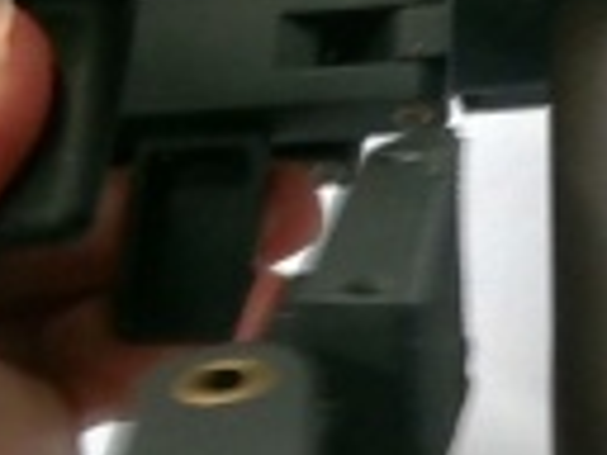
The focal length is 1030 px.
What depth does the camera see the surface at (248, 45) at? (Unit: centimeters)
15.3 centimeters.
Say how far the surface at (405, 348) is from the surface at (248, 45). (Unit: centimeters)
8.4 centimeters.
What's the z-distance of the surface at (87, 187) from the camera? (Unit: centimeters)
11.7 centimeters.
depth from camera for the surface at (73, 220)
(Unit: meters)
0.117 meters.
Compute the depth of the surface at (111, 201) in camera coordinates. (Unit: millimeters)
159 millimeters.
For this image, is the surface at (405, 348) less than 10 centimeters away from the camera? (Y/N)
Y.
